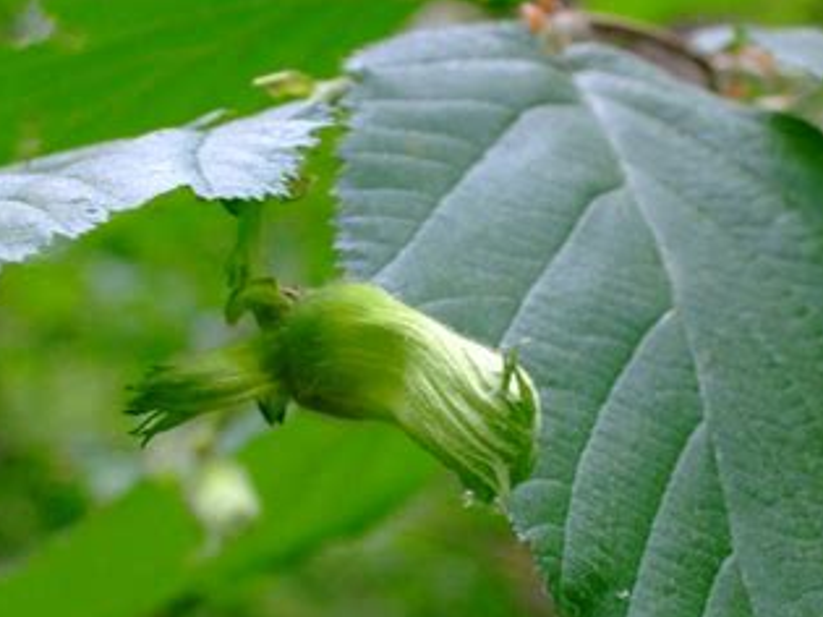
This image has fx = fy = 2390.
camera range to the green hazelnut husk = 31.6 cm
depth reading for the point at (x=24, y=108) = 41.6 cm
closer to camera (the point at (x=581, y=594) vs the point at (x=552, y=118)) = the point at (x=581, y=594)
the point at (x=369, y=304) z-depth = 31.9 cm
